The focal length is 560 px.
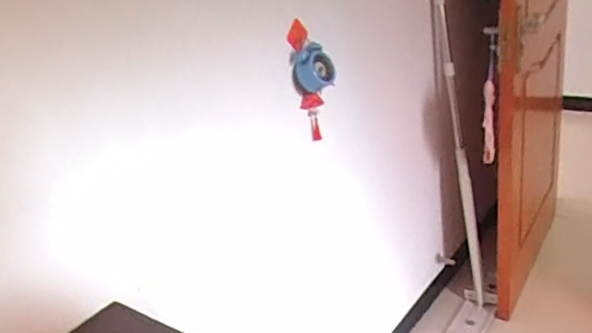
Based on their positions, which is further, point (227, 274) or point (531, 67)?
point (227, 274)

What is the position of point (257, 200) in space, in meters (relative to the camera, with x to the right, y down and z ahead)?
(-0.115, 0.102, 1.692)

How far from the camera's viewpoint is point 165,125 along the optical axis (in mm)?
1461

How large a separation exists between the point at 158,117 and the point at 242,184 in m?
0.340

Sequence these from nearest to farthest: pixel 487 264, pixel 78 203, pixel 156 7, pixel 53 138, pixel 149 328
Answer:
pixel 149 328
pixel 156 7
pixel 53 138
pixel 78 203
pixel 487 264

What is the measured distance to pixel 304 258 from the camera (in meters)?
1.790

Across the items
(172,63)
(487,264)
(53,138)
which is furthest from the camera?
(487,264)

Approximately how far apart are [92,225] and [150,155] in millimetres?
377

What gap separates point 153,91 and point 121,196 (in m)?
0.417

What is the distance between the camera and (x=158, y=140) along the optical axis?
1.506 metres

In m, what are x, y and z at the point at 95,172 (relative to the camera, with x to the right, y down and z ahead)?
(-0.568, 0.018, 1.601)

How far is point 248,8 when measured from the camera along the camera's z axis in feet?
3.424

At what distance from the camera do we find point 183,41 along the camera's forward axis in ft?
4.027

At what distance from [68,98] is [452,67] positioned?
0.979m

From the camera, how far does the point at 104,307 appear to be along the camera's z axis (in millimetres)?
907

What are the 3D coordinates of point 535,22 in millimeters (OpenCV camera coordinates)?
(668, -400, 1573)

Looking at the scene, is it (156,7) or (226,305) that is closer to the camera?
(156,7)

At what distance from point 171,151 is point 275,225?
1.325 feet

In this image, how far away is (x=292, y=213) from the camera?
1.657 m

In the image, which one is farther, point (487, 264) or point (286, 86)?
point (487, 264)

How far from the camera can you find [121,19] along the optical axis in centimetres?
122.0

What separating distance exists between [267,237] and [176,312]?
462 mm

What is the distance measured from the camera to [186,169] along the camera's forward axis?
5.184 feet
